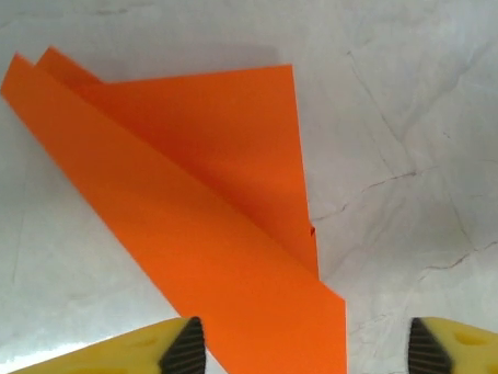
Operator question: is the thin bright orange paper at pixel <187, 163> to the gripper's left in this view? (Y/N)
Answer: Y
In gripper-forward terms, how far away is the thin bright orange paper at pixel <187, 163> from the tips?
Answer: 5.5 centimeters
